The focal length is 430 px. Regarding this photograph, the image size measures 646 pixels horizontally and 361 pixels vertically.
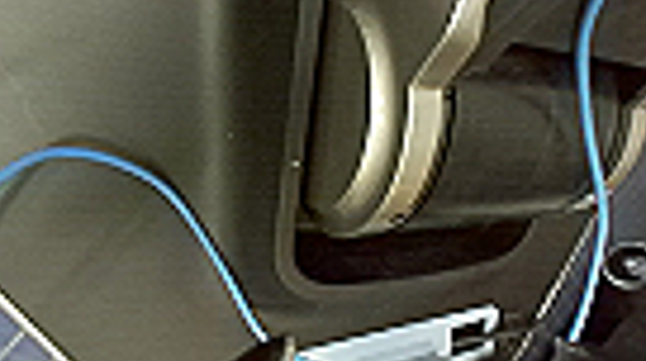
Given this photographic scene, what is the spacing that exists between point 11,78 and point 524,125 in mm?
217

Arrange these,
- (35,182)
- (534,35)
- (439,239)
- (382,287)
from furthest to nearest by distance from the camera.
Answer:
(439,239) → (382,287) → (35,182) → (534,35)

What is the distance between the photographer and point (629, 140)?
0.729 feet

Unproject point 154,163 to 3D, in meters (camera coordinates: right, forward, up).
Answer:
(-0.082, 0.211, 0.008)

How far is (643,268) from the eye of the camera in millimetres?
978

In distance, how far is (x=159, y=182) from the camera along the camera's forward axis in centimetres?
20.7

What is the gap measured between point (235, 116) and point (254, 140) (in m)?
0.02

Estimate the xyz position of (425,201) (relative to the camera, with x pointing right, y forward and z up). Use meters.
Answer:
(0.044, 0.180, -0.009)

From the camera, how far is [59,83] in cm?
18.8

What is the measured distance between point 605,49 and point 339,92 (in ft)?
0.36

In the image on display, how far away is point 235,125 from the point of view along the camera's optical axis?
218mm

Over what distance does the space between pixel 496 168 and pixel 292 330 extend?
15.8cm

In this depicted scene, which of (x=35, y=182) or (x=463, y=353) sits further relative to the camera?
(x=463, y=353)

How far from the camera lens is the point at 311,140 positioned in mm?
212

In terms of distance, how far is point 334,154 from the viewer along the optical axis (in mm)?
193

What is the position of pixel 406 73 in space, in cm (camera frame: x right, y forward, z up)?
(3.1, 15.7, 3.9)

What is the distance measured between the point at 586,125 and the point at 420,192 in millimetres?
81

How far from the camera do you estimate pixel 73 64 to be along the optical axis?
19.0cm

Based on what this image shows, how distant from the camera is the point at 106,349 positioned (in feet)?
0.72

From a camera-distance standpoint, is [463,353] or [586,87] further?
[463,353]

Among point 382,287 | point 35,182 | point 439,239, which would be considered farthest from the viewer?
point 439,239
